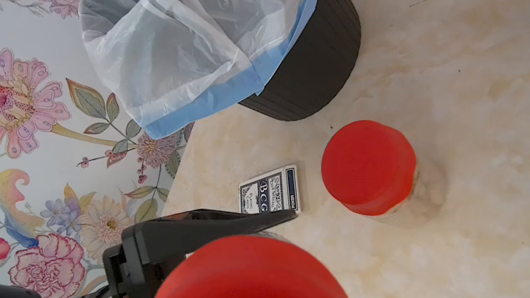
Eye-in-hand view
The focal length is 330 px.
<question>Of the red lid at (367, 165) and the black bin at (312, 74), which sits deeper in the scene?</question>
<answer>black bin</answer>
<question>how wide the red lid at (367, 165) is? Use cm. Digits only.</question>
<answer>7.2</answer>
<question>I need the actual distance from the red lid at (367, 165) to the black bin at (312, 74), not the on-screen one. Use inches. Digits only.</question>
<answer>6.8</answer>
